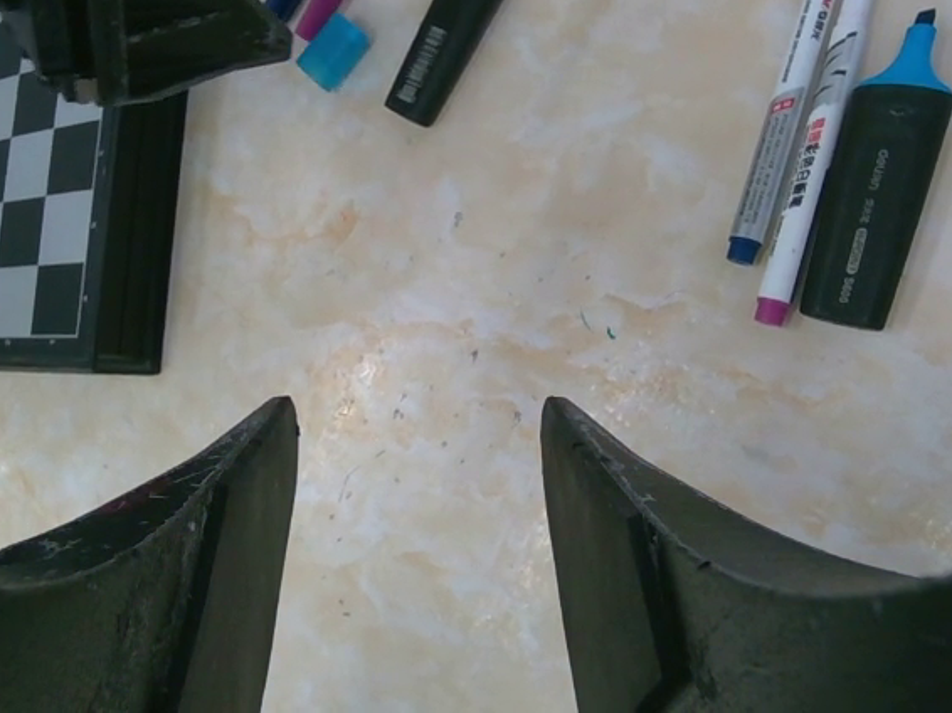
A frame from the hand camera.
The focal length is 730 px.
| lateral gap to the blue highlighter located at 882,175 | Right by 5.4 inches |
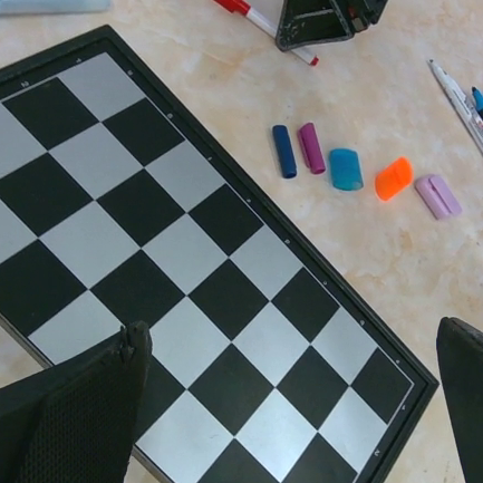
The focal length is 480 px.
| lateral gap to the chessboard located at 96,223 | Left by 4.2 inches |
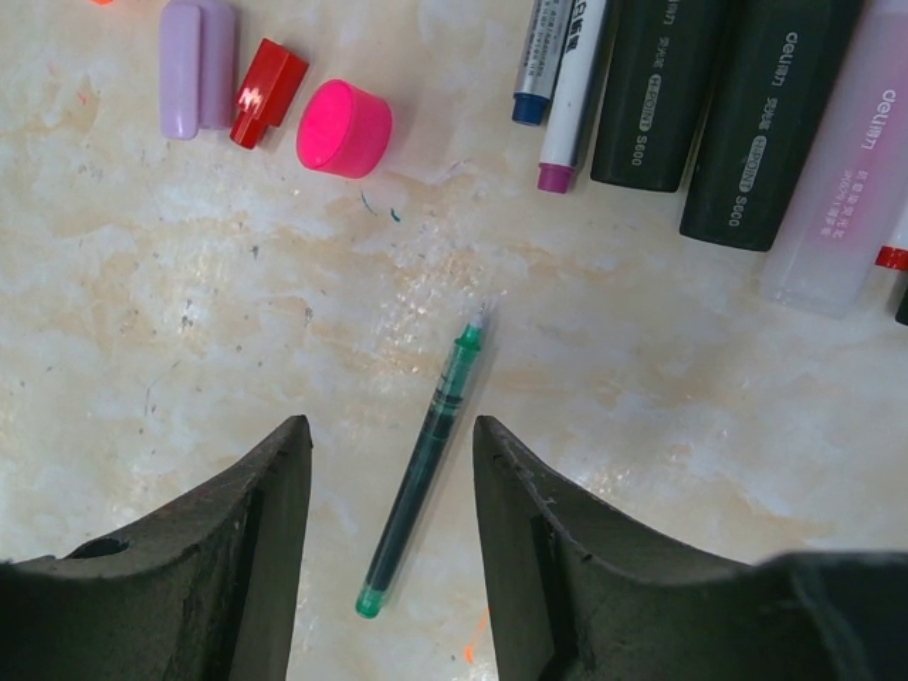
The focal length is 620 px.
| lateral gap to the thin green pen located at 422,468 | Right by 0.3 inches |
